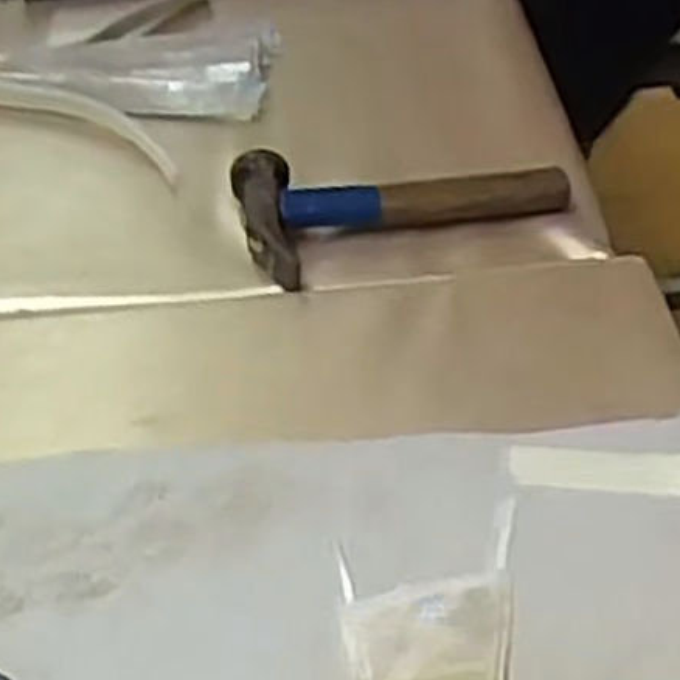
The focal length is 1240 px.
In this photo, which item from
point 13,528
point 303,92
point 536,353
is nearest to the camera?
point 13,528

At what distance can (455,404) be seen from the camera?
501 mm

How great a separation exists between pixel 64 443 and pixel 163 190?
7.28 inches

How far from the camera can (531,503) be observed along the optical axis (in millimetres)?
465

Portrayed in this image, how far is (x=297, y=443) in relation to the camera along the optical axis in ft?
1.607

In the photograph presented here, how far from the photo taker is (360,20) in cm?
76.0

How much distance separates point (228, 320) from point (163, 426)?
0.075 metres

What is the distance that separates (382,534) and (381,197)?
201mm

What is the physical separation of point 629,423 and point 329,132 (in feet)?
0.963

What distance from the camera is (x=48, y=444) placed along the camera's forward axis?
0.492 meters

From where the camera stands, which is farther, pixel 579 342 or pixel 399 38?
pixel 399 38

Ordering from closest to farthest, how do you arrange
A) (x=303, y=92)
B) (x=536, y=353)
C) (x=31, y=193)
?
(x=536, y=353)
(x=31, y=193)
(x=303, y=92)

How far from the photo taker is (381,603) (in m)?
0.429

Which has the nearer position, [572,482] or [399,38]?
[572,482]

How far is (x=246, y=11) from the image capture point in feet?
2.481

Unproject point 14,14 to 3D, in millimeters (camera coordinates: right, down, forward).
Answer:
(-211, -211, 794)

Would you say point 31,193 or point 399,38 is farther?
point 399,38

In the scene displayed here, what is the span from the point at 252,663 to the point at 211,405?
0.409ft

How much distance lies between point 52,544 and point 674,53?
35.18 inches

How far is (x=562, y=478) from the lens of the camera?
47.2 centimetres

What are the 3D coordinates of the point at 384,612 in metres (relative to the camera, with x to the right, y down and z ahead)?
(0.015, 0.093, 0.425)

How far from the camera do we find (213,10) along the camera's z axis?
0.780 metres

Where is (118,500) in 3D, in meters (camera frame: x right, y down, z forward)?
(-0.084, 0.061, 0.467)
